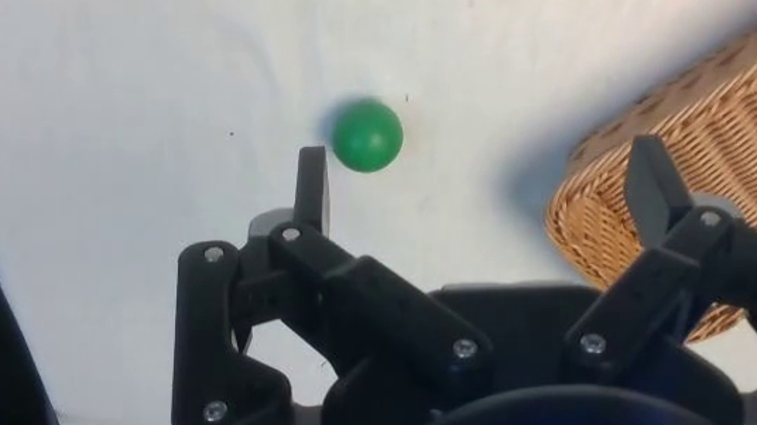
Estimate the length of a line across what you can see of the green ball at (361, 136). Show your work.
Real size: about 4.3 cm
Opposite edges: (339, 159), (390, 108)
Apparent size = sqrt((390 - 339)^2 + (159 - 108)^2) = 72 px
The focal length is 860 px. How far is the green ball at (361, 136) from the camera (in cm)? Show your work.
Depth = focal length * real size / apparent size = 860 * 4.3 / 72 = 51.4 cm
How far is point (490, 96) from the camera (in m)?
0.538
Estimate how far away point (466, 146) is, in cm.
56.1
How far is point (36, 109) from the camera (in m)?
0.527
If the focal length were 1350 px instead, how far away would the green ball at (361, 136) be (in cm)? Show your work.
Depth = focal length * real size / apparent size = 1350 * 4.3 / 72 = 80.6 cm
